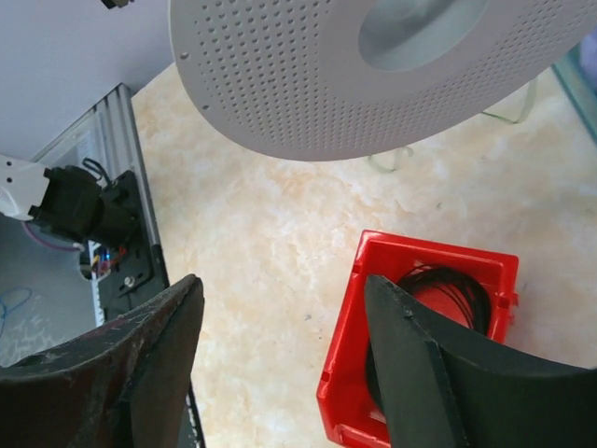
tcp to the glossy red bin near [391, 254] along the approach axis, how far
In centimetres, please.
12.2
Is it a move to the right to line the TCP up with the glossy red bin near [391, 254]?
yes
